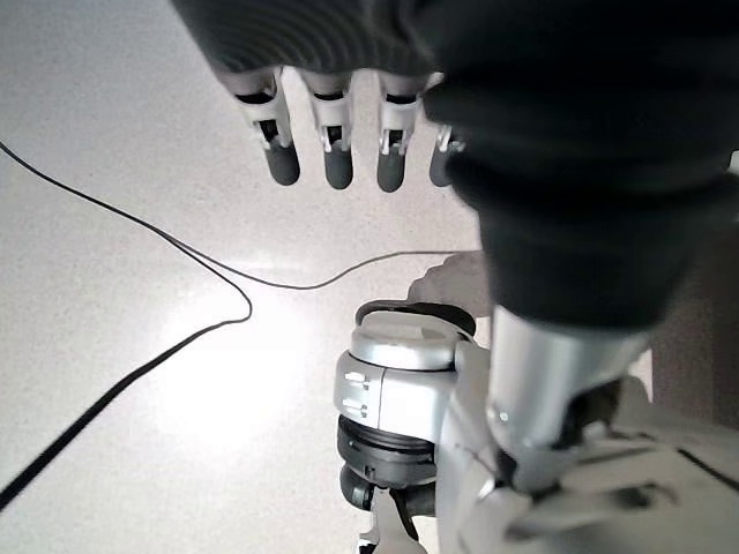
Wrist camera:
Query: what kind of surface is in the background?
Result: A pale, speckled, shiny floor
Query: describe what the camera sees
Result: Robot fingers with dark tips hang in at the top beside a large blurry black ribbed part, with silver and black mechanical parts below and a thin dark cable running across a pale, shiny surface.
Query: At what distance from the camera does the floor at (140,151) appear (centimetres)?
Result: approx. 64.3 centimetres
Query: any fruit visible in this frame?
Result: No, no fruit in view.
